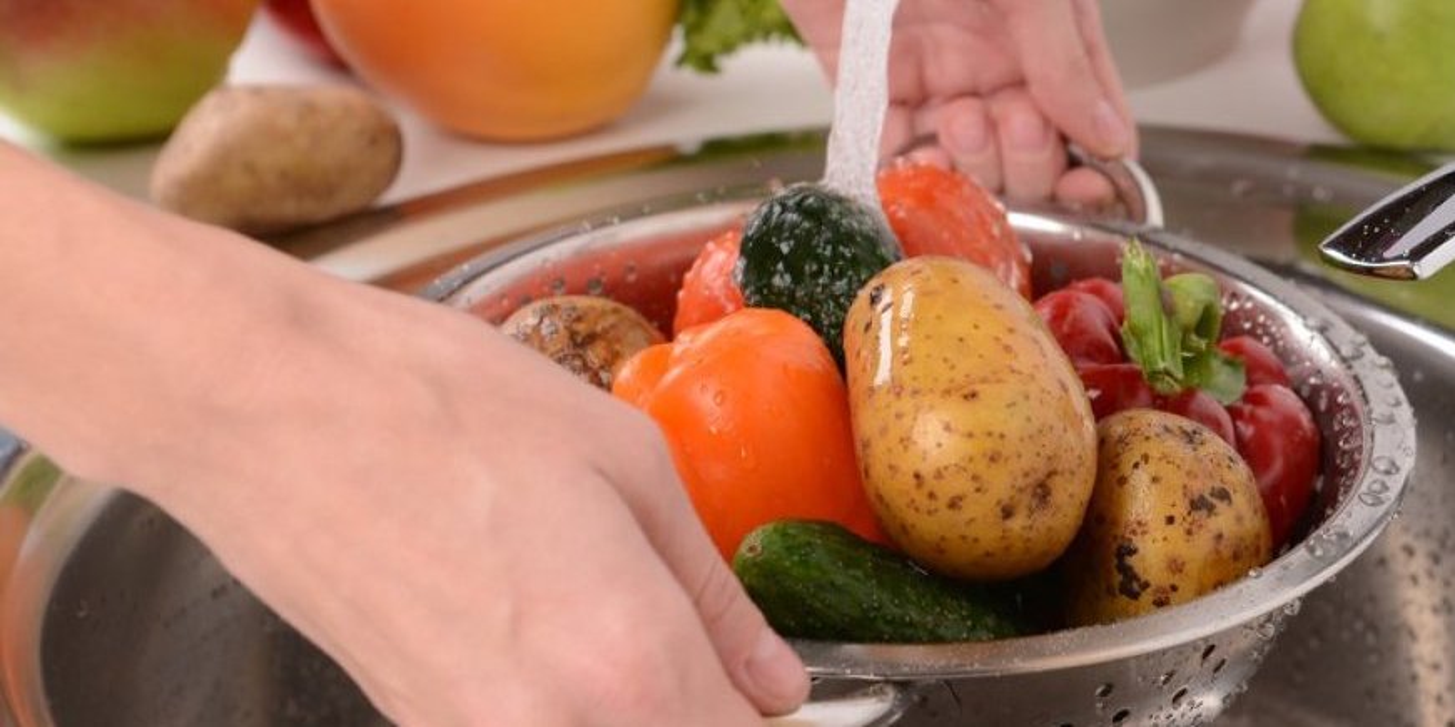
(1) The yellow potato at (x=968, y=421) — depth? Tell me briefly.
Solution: The yellow potato at (x=968, y=421) sits 0.678 m from the camera.
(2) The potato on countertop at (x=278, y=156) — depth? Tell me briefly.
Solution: The potato on countertop at (x=278, y=156) sits 0.986 m from the camera.
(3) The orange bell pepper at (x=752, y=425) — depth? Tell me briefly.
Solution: The orange bell pepper at (x=752, y=425) sits 0.706 m from the camera.
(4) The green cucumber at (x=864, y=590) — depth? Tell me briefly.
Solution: The green cucumber at (x=864, y=590) sits 0.681 m from the camera.
